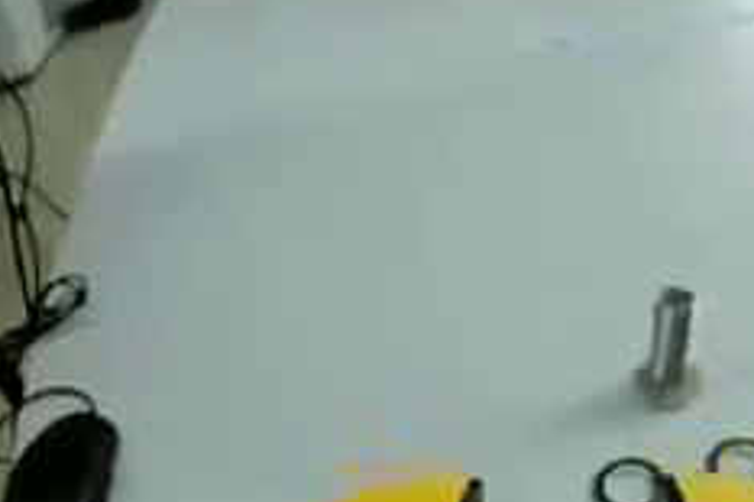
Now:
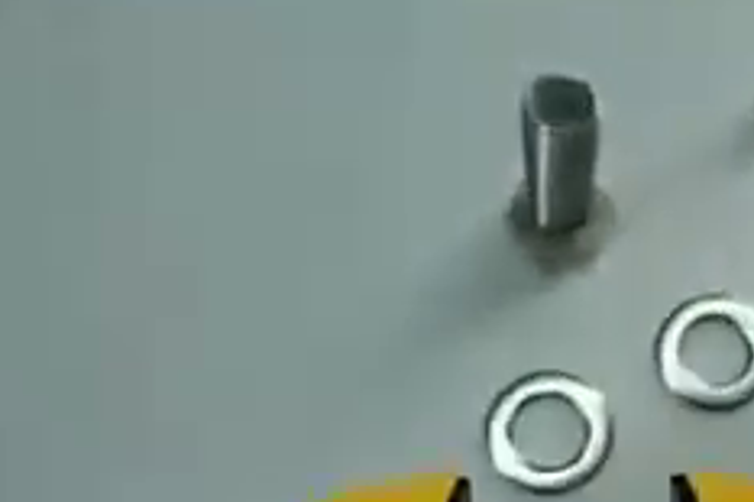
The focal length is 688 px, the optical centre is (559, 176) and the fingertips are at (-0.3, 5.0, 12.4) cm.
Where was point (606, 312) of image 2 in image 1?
[680, 440]
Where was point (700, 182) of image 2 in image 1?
out of view
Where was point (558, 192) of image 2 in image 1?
[668, 351]
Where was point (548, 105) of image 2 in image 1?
[671, 298]
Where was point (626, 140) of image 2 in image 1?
[712, 339]
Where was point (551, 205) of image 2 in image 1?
[664, 361]
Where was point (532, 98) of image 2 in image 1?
[662, 298]
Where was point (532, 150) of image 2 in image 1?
[658, 327]
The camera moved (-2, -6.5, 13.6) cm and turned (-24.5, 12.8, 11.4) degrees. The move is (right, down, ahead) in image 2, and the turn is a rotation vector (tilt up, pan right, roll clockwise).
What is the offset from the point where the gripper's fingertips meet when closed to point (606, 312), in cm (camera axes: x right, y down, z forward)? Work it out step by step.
Match in image 1: (680, 440)
Lens distortion: too large to triangulate
Estimated depth ≈ 20.8 cm
Right of the camera = (x - centre x) * depth / focal length = (606 - 559) * 20.8 / 688 = 1.4 cm
Down from the camera = (y - centre y) * depth / focal length = (312 - 176) * 20.8 / 688 = 4.1 cm
Offset = (right, down, depth) - fingertips = (1.4, 4.1, 20.8) - (-0.3, 5.0, 12.4) = (1.7, -0.9, 8.4) cm
Would the fingertips close on that exact spot? no
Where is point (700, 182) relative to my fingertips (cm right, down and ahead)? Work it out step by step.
Match in image 1: out of view, so can't triangulate
Estimated depth ≈ 23.1 cm
Right of the camera = (x - centre x) * depth / focal length = (700 - 559) * 23.1 / 688 = 4.7 cm
Down from the camera = (y - centre y) * depth / focal length = (182 - 176) * 23.1 / 688 = 0.2 cm
Offset = (right, down, depth) - fingertips = (4.7, 0.2, 23.1) - (-0.3, 5.0, 12.4) = (5.0, -4.8, 10.7) cm
Would the fingertips close on that exact spot? no
